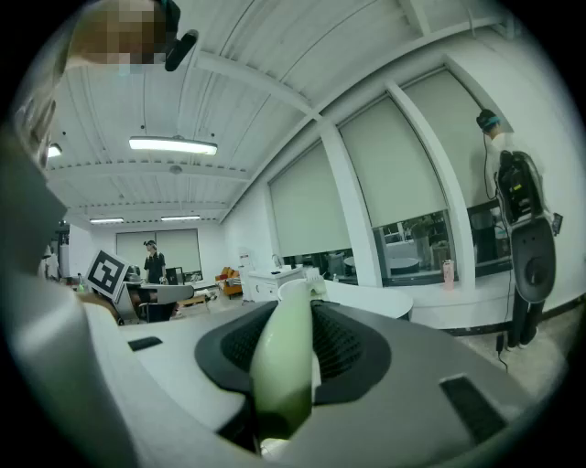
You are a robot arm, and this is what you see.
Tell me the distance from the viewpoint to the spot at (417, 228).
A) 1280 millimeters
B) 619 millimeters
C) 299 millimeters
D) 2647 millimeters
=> A)
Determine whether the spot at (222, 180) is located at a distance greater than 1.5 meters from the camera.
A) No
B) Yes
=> B)
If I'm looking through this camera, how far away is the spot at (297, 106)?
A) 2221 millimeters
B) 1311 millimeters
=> B)
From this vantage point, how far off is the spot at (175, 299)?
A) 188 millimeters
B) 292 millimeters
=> A)
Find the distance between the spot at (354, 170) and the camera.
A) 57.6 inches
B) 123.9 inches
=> A)
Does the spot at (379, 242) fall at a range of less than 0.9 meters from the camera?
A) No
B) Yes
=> A)
